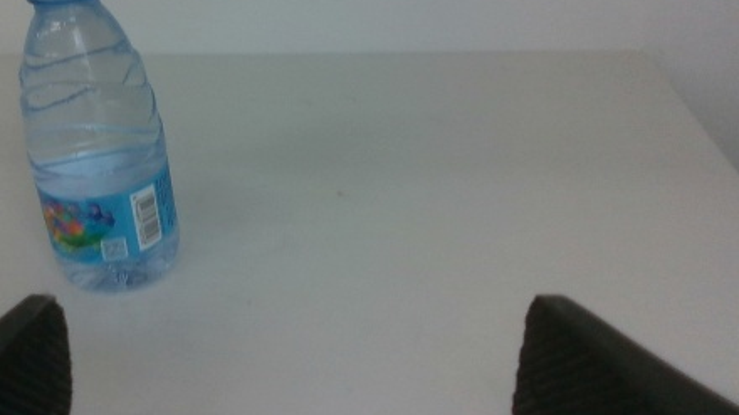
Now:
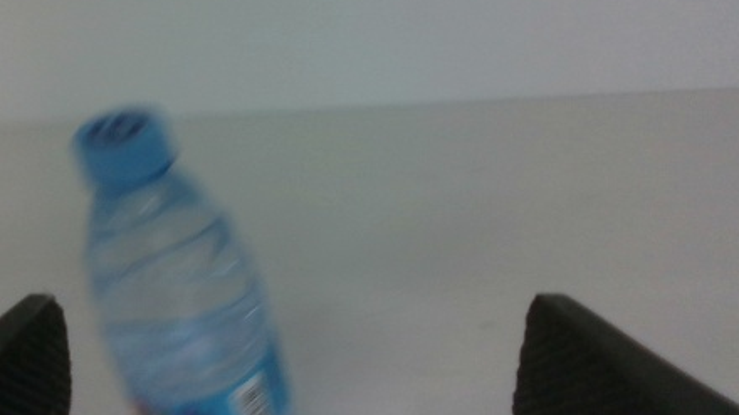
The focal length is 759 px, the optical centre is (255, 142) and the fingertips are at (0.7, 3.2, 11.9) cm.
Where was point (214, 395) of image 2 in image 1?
[114, 195]
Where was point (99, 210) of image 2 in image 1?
[38, 22]
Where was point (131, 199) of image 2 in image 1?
[64, 11]
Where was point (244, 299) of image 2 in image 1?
[150, 121]
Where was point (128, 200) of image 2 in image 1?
[61, 12]
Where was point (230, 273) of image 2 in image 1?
[140, 86]
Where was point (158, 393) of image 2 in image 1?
[69, 190]
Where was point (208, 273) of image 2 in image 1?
[121, 82]
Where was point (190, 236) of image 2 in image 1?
[107, 45]
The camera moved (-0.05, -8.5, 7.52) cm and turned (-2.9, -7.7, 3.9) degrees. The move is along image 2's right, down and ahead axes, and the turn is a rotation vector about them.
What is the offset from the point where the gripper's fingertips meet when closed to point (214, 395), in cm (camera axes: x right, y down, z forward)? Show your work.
In image 1: (114, 195)
Lens distortion: small
Without the rotation = (114, 195) rotated by (2.9, 7.7, -3.9) degrees = (220, 162)
Shift in y = 162 − 395 = -233 px
Pixels from centre = 162 − 142 = 20 px
Depth = (focal length × move down − pixels from centre × move ahead) ÷ shift = (759 × (-8.5) − 20 × 7.52) ÷ (-233) = (-6451.5 − 150.4) ÷ (-233) = -6601.9 ÷ (-233) = 28.3 cm
Right of the camera = (x − centre x) × depth ÷ focal length = (214 − 255) × 28.3 ÷ 759 = -1.5 cm
Down from the camera = (y − centre y) × depth ÷ focal length = (395 − 142) × 28.3 ÷ 759 = 9.4 cm
From the fingertips = (right, down, depth) − fingertips = (-1.5, 9.4, 28.3) − (0.7, 3.2, 11.9) = (-2.2, 6.2, 16.4) cm
Would the fingertips close on that exact spot? no
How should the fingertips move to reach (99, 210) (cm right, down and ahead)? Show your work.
In image 1: (38, 22)
Lens distortion: small
Without the rotation = (38, 22) rotated by (2.9, 7.7, -3.9) degrees = (135, -2)
Shift in y = -2 − 210 = -212 px
Pixels from centre = -2 − 142 = -144 px
Depth = (focal length × move down − pixels from centre × move ahead) ÷ shift = (759 × (-8.5) − (-144) × 7.52) ÷ (-212) = (-6451.5 − (-1082.88)) ÷ (-212) = -5368.62 ÷ (-212) = 25.3 cm
Right of the camera = (x − centre x) × depth ÷ focal length = (99 − 255) × 25.3 ÷ 759 = -5.2 cm
Down from the camera = (y − centre y) × depth ÷ focal length = (210 − 142) × 25.3 ÷ 759 = 2.3 cm
From the fingertips = (right, down, depth) − fingertips = (-5.2, 2.3, 25.3) − (0.7, 3.2, 11.9) = (-5.9, -0.9, 13.4) cm
Would the fingertips close on that exact spot? no
